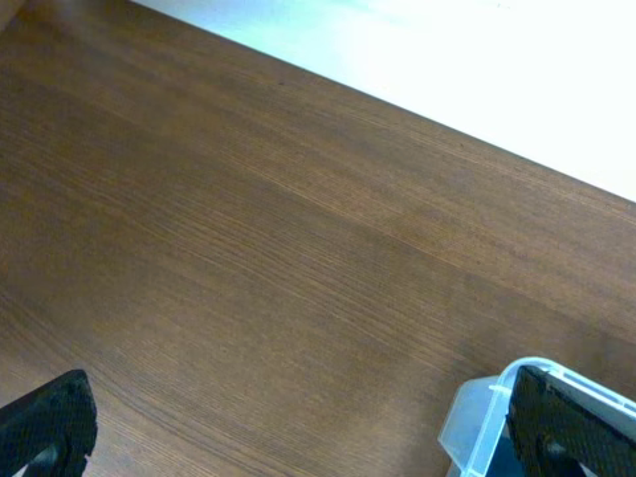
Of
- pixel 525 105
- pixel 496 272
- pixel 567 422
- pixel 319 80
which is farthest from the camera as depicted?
pixel 319 80

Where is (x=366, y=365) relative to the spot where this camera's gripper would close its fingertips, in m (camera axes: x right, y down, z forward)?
(0.051, 0.090, 0.329)

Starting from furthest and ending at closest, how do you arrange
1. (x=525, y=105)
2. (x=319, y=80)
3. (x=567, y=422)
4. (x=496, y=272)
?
(x=319, y=80) > (x=496, y=272) > (x=525, y=105) > (x=567, y=422)

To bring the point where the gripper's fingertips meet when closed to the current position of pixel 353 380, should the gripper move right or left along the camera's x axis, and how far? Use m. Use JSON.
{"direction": "right", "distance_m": 0.038}

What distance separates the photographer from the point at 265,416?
1.344 ft

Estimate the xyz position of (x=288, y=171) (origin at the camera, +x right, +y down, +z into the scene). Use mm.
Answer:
(-33, -74, 476)

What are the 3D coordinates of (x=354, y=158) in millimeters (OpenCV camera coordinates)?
(40, -89, 481)

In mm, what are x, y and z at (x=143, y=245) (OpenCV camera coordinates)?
(-185, 8, 450)

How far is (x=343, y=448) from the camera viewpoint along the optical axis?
40.4 centimetres

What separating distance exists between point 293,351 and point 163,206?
0.685ft

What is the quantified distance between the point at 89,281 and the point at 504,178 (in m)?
0.458

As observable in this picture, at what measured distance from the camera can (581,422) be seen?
7.3cm

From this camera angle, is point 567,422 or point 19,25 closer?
point 567,422

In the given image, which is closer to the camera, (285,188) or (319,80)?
(285,188)

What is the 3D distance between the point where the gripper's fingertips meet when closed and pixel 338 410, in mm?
344

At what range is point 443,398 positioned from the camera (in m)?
0.417

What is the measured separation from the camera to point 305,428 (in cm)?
40.7

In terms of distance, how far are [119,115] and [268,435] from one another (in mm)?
385

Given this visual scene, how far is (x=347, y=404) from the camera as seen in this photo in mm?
414

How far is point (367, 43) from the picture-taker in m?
0.432

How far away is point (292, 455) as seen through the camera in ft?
1.317

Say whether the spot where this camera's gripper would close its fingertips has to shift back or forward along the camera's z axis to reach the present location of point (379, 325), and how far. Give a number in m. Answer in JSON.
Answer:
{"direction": "forward", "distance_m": 0.339}

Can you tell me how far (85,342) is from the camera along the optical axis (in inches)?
16.68

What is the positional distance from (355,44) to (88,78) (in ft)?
1.045

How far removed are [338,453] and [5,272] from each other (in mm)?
388

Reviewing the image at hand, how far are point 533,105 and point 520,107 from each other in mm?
13

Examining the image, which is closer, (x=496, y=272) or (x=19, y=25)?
(x=496, y=272)
